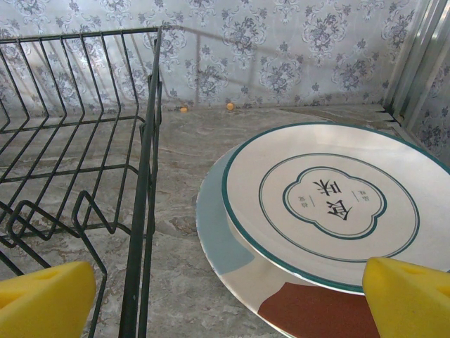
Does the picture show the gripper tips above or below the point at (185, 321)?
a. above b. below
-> a. above
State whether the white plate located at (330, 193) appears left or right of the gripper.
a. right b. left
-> a. right
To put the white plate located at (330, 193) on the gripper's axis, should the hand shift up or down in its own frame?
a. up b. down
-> b. down
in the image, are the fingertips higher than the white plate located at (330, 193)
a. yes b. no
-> b. no
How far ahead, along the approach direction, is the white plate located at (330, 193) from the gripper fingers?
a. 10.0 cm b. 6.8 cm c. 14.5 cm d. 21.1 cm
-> c. 14.5 cm
